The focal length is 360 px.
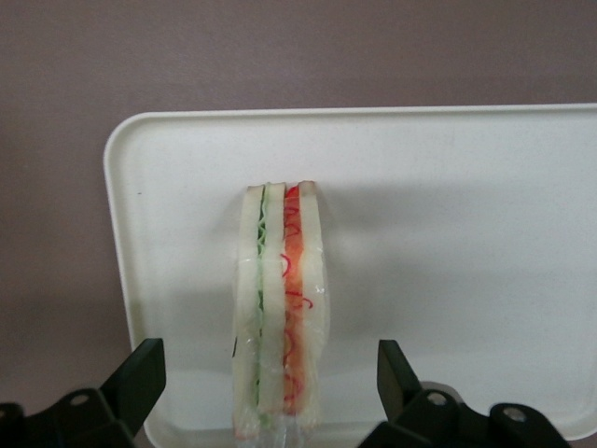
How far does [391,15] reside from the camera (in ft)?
0.749

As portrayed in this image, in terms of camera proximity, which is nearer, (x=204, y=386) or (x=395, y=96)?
(x=395, y=96)

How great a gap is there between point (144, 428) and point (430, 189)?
0.293 meters

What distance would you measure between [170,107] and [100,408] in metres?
0.191

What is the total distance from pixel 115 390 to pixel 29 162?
0.204 metres

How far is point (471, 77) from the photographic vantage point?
0.239m

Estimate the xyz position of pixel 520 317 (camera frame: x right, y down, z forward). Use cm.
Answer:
(17.2, 7.0, 28.1)

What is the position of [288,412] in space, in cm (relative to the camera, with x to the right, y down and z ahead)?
(-0.6, 9.3, 18.3)

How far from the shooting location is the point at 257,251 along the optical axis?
199mm

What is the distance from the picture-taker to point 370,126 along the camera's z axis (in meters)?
0.243

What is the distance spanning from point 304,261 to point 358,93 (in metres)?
0.121

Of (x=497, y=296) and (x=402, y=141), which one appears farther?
(x=497, y=296)

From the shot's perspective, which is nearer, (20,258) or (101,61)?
(101,61)

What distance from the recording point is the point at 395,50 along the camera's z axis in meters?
0.233

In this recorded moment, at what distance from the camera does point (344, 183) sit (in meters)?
0.252

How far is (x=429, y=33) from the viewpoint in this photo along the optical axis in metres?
0.231

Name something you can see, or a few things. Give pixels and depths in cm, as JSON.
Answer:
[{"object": "tray", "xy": [447, 233], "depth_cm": 26.3}, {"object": "sandwich", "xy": [279, 318], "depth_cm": 19.0}]

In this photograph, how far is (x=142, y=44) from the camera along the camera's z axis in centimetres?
22.8
